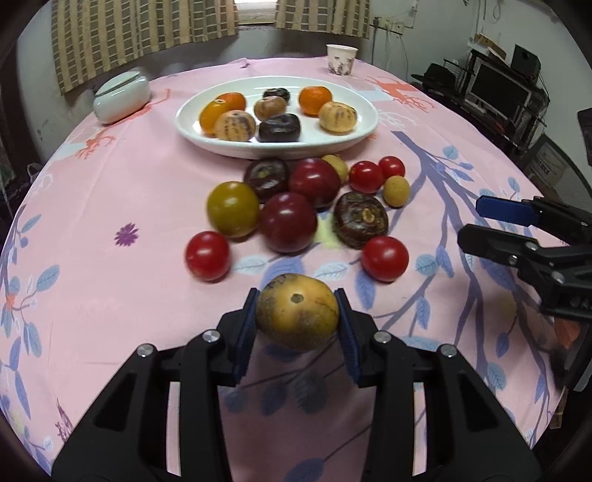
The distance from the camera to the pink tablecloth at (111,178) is one hundred ninety-nine millimetres.
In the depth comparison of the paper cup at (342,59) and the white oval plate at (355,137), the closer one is the white oval plate.
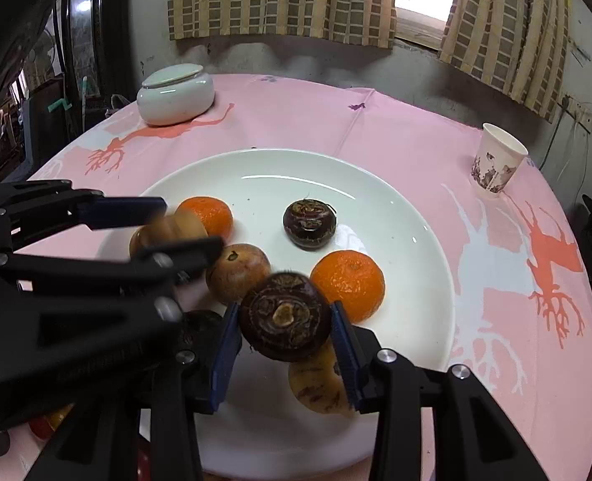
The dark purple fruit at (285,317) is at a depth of one hundred three millimetres.
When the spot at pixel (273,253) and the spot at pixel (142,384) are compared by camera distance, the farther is the spot at pixel (273,253).
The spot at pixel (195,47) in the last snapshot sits eight hundred fifty-three millimetres from the camera.
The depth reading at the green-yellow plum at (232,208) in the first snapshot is one hundred forty-two millimetres.
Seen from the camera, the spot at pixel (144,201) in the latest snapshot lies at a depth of one hundred twenty-eight millimetres.
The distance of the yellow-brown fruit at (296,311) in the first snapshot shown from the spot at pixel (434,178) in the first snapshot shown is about two hundred thirty millimetres.
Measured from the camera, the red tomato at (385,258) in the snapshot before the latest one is one hundred thirty-two millimetres away.
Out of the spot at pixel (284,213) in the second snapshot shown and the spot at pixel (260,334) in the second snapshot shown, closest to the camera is the spot at pixel (260,334) in the second snapshot shown.
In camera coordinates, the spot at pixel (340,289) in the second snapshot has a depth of one hundred thirty-seven millimetres.
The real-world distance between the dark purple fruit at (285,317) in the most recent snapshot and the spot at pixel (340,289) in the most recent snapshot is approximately forty-four millimetres.
